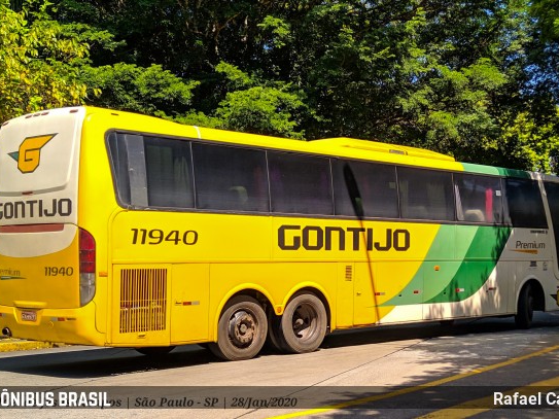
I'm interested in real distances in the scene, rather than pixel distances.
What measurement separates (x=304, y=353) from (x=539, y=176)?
9.55 m

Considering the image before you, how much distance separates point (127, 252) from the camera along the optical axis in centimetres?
1062

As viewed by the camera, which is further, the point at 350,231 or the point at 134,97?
the point at 134,97

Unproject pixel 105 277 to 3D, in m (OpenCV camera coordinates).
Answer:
(-2.33, 0.91, 10.33)

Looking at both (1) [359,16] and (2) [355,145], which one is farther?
(1) [359,16]

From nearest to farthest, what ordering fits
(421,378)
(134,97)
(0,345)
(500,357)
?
1. (421,378)
2. (500,357)
3. (0,345)
4. (134,97)

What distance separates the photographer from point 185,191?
37.9 ft

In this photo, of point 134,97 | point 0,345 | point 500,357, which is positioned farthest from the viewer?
point 134,97

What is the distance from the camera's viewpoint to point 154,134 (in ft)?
37.0

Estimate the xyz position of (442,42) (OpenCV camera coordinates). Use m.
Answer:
(5.71, -5.86, 27.00)

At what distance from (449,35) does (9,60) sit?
16.9 metres

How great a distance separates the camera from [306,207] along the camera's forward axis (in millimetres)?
13411

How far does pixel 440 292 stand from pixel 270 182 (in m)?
5.26

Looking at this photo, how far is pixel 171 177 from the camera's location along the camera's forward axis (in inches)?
449

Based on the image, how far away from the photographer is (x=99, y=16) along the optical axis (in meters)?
24.3

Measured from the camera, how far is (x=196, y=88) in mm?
23766

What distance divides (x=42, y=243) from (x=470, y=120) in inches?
646

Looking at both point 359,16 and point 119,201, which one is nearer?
point 119,201

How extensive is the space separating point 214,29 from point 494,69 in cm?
936

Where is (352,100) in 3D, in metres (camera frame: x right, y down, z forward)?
(2.17, -3.24, 22.86)

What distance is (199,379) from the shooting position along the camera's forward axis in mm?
10124

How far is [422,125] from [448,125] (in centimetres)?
135

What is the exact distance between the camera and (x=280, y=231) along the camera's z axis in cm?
1295
